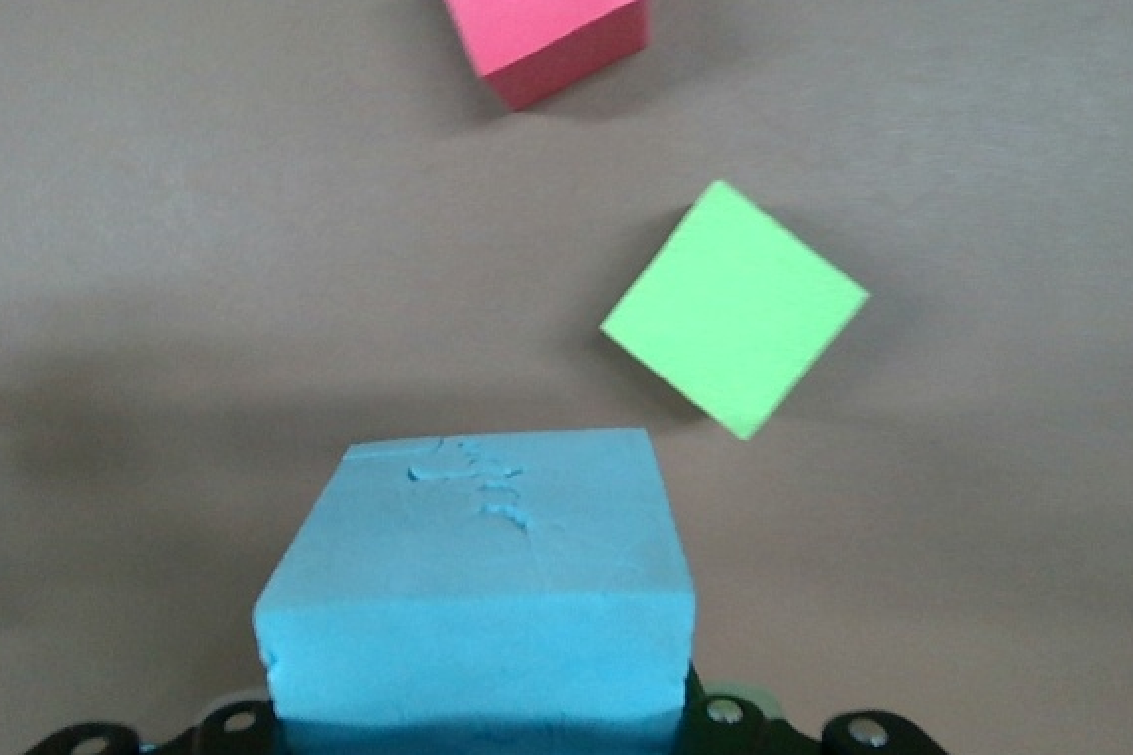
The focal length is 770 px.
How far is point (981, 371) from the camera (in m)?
0.293
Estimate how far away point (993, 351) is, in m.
0.291
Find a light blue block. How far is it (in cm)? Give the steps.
Pixel: (476, 609)
Endpoints: (256, 629), (692, 629)
Size in the image = 692 - 256 = 436 px
Physical size ~ 5.9 cm
Depth = focal length * physical size / size in the image = 770 * 5.9 / 436 = 10.4 cm
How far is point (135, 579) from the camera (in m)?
0.359
